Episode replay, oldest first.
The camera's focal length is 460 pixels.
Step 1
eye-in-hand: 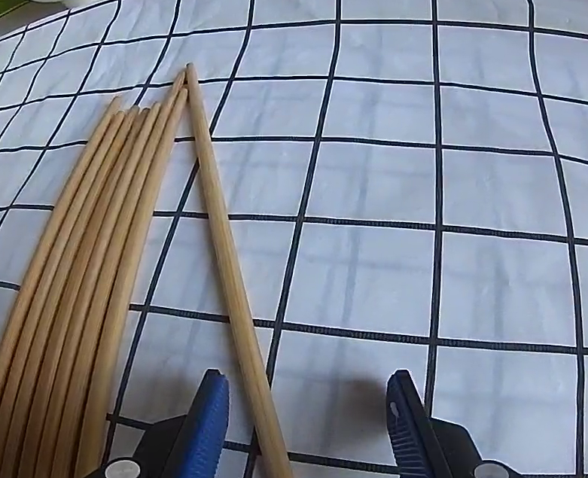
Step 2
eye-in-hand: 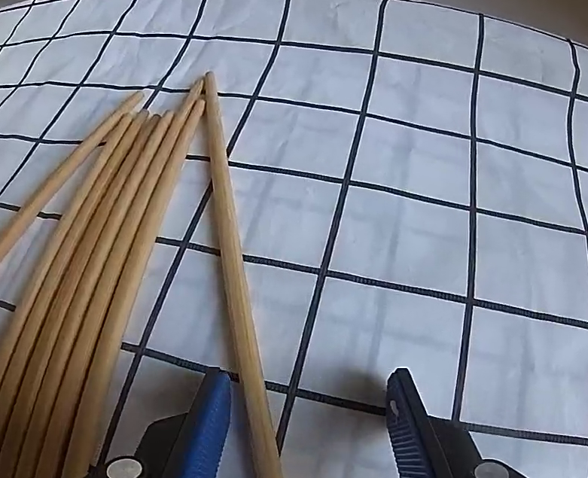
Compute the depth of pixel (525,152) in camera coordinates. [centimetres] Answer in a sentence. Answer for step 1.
That's 16.2 cm.
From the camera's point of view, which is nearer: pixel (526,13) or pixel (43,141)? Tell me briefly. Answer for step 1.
Going with pixel (526,13).
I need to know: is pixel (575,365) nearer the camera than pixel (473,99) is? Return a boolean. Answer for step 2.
true
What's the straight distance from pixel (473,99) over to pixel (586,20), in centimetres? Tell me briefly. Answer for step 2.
Approximately 18.9 cm.
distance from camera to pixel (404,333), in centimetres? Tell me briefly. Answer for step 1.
Looks like 13.3 cm.
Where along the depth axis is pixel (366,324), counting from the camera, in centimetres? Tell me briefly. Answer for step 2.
Estimated at 13.6 cm.
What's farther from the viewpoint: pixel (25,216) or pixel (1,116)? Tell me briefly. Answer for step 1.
Farther: pixel (1,116)
